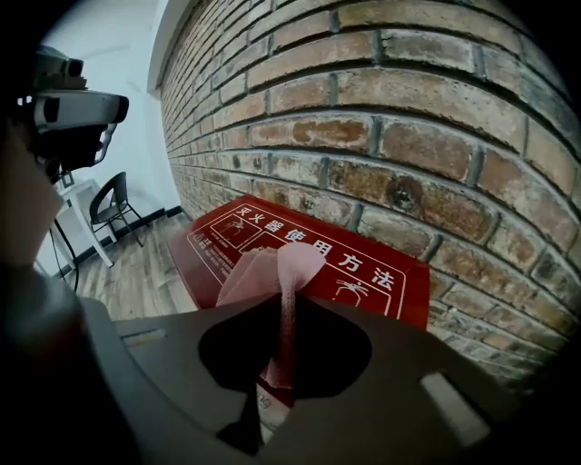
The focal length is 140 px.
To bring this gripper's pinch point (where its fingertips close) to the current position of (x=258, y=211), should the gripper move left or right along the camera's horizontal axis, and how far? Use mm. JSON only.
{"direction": "left", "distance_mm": 50}

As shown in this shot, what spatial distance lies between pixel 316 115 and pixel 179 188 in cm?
149.9

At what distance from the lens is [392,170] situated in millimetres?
133

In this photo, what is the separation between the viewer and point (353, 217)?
0.194m

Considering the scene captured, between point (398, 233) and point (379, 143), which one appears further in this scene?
point (398, 233)

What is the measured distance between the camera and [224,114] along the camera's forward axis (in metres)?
0.270

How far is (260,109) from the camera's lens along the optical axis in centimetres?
20.6

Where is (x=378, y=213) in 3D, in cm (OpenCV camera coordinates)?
(12.0, -1.9, 16.7)

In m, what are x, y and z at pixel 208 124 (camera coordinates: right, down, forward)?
(-0.262, -0.328, 0.334)

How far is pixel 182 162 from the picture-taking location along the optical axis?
2.253 feet

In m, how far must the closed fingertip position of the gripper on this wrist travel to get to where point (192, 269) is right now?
0.117

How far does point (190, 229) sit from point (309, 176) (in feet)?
0.725

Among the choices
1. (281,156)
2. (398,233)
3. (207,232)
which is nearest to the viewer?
(398,233)

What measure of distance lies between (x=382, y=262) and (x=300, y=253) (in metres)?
0.102

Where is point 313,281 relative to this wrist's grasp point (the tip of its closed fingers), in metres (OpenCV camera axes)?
(0.029, -0.001, 0.019)

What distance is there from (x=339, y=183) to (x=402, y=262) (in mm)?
133

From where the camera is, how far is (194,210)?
0.907 metres

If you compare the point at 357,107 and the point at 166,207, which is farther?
the point at 166,207

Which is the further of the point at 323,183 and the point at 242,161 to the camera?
the point at 242,161

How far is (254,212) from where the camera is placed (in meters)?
0.235

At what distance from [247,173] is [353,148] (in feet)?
0.811

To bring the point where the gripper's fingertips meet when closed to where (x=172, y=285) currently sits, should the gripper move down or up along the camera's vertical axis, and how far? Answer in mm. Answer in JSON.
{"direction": "down", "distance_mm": 303}

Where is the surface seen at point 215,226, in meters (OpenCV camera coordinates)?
(-0.123, -0.002, 0.208)

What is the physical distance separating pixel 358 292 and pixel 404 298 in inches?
1.96

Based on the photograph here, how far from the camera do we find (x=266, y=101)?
190mm

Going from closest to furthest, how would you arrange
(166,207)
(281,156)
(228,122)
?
(281,156) < (228,122) < (166,207)

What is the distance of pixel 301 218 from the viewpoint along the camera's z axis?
21.2 centimetres
